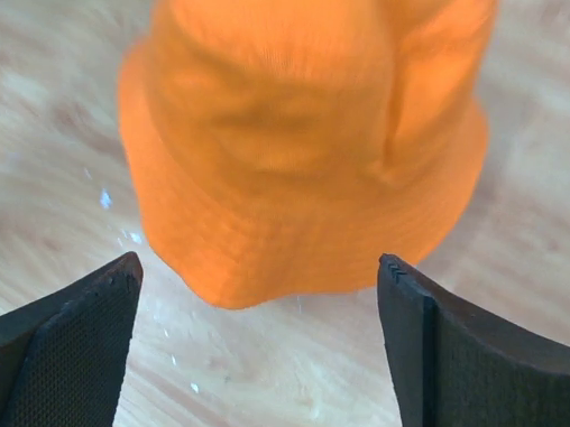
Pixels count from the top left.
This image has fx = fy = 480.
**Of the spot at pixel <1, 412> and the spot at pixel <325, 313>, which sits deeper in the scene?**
spot at pixel <325, 313>

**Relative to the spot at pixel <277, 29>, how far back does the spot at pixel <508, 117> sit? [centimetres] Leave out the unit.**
24.0

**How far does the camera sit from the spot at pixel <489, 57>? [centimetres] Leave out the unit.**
40.3

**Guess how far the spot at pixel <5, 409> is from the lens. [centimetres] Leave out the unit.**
7.5

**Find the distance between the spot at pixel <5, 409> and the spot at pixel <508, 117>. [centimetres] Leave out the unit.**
40.6

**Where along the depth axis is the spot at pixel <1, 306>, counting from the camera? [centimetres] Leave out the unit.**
38.5

